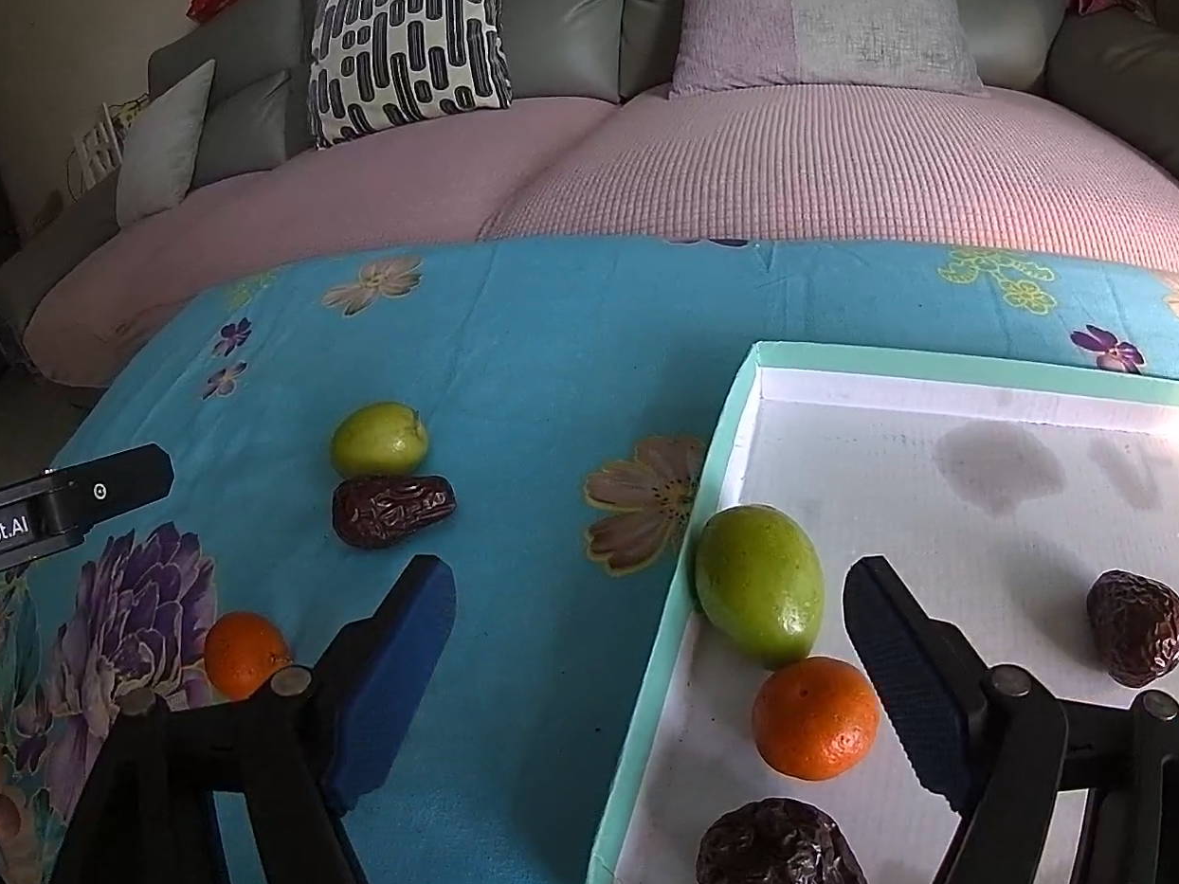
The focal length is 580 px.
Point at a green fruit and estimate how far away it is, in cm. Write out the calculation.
Position in the image: (760, 584)
Edges: (701, 606), (819, 564)
Apparent size = √((819 − 701)² + (606 − 564)²) = 125 px
Physical size ≈ 3.7 cm
Depth = focal length × physical size ÷ apparent size = 580 × 3.7 ÷ 125 = 17.2 cm
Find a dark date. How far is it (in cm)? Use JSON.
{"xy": [375, 511], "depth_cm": 22.1}
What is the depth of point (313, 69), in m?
0.763
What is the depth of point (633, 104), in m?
0.710
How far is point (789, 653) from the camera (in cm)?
15.5
